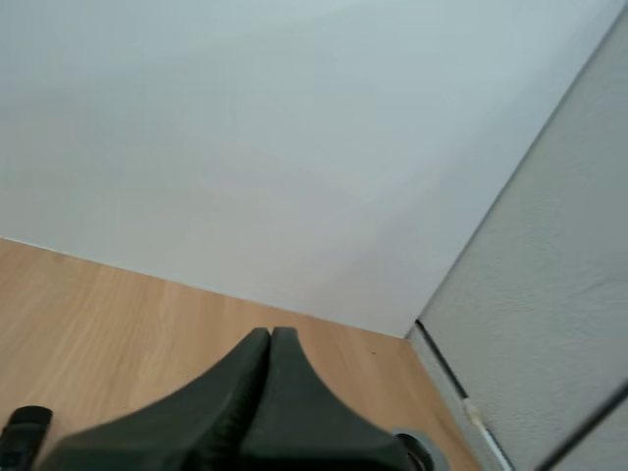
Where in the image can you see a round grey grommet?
[417, 454]

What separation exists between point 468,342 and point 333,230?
0.881 ft

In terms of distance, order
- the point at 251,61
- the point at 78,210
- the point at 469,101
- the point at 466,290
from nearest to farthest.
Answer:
the point at 251,61 < the point at 78,210 < the point at 469,101 < the point at 466,290

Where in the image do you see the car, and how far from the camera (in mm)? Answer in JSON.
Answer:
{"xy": [22, 437], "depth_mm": 277}

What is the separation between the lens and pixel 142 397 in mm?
366

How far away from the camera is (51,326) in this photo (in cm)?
39.1

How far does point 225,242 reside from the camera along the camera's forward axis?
20.32 inches

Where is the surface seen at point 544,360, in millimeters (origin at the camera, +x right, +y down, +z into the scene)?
(283, 151, 468)

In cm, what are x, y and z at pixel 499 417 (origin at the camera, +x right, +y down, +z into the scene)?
(24.5, 23.8, 50.3)

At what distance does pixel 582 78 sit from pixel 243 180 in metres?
0.467

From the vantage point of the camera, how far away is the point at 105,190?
0.454 m

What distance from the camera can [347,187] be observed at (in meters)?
0.514

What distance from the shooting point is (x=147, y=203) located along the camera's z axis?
0.471m

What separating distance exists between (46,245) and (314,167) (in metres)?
0.350

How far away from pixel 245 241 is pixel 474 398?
39.5 cm

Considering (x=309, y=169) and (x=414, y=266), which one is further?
(x=414, y=266)

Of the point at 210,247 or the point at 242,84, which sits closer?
the point at 242,84

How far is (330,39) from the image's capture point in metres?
0.420

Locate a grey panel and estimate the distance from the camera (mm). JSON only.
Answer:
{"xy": [549, 324], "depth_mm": 471}

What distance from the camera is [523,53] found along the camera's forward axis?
473 mm
